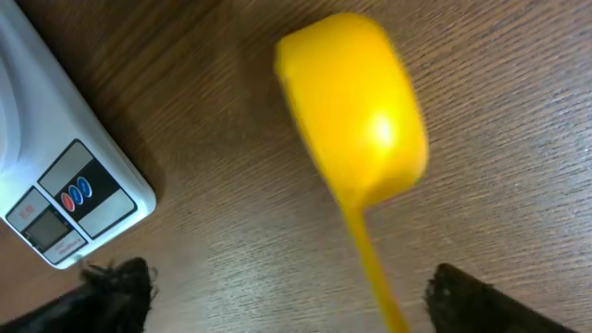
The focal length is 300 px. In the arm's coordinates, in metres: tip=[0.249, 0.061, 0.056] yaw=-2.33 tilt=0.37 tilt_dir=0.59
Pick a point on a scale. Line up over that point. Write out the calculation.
Scale: at (64, 193)
Going straight down, the gripper lands at: (340, 193)
Error right in the picture: about -0.190 m
Error up in the picture: about -0.025 m
Picture right, in the arm's axes = (cos(yaw), sin(yaw)) = (cos(-2.33), sin(-2.33)) = (-0.688, -0.725)
Picture up, in the arm's axes = (-sin(yaw), cos(yaw)) = (0.725, -0.688)
Move = error right * picture right + error up * picture up = -0.190 * (-0.688, -0.725) + (-0.025) * (0.725, -0.688) = (0.113, 0.155) m
Goal = tip + move = (0.249, 0.061) + (0.113, 0.155) = (0.362, 0.216) m
Distance to move = sqrt(0.113^2 + 0.155^2) = 0.192 m
Lined up already (within 0.02 m)? 0.192 >= 0.02, so no
